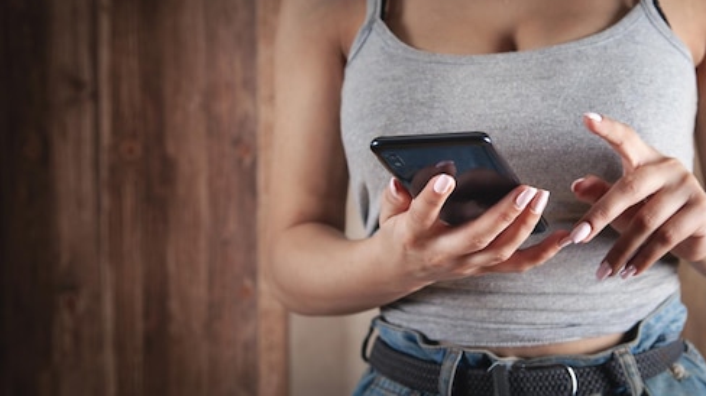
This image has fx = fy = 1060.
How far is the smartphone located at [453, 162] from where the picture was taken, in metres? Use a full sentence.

The distance between the lens and the smartphone located at [453, 162] is 0.771 m.

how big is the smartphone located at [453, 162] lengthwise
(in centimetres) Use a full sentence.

The maximum extent of the smartphone located at [453, 162] is roughly 14.0 cm.

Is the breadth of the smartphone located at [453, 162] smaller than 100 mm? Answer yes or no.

Yes

